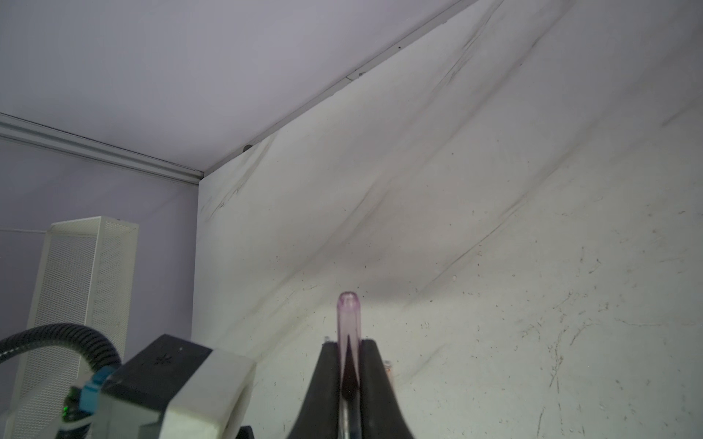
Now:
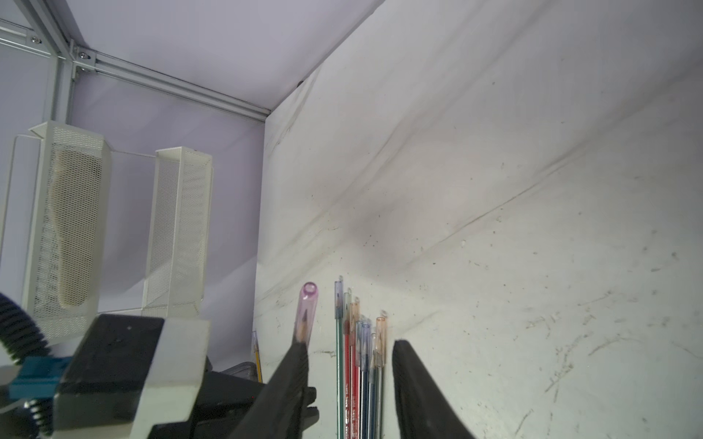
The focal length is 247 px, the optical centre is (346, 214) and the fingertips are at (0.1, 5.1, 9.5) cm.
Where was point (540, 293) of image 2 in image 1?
[524, 306]
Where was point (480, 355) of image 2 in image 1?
[491, 373]
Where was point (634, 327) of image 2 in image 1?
[591, 314]
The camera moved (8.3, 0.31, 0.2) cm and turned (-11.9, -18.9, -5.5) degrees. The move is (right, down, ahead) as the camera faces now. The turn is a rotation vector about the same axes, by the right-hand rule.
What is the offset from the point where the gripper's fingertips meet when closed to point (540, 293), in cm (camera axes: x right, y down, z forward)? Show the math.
Match in image 1: (524, 306)
Lens distortion: small
Corrected for the turn = (524, 306) rotated by (11.9, 18.9, 5.5) degrees = (658, 299)
Disparity in x = 658 - 540 = 118 px
Pixels from centre = 658 - 346 = 312 px
Depth = (focal length * move right - pixels from centre * move ahead) / disparity = (247 * 8.3 - 312 * 0.2) / 118 = (2050.1 - 62.4) / 118 = 1987.7 / 118 = 16.8 cm
Right of the camera ~ 13.2 cm
Down from the camera ~ 5.1 cm
Offset = (right, down, depth) - fingertips = (13.2, 5.1, 16.8) - (0.1, 5.1, 9.5) = (13.1, 0.0, 7.3) cm
Between the fingers? no
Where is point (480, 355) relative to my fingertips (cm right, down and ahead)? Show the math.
Match in image 1: (491, 373)
Lens distortion: small
Corrected for the turn = (491, 373) rotated by (11.9, 18.9, 5.5) degrees = (583, 358)
Disparity in x = 583 - 480 = 103 px
Pixels from centre = 583 - 346 = 237 px
Depth = (focal length * move right - pixels from centre * move ahead) / disparity = (247 * 8.3 - 237 * 0.2) / 103 = (2050.1 - 47.4) / 103 = 2002.7 / 103 = 19.4 cm
Right of the camera ~ 10.5 cm
Down from the camera ~ 10.4 cm
Offset = (right, down, depth) - fingertips = (10.5, 10.4, 19.4) - (0.1, 5.1, 9.5) = (10.4, 5.3, 9.9) cm
Between the fingers? no
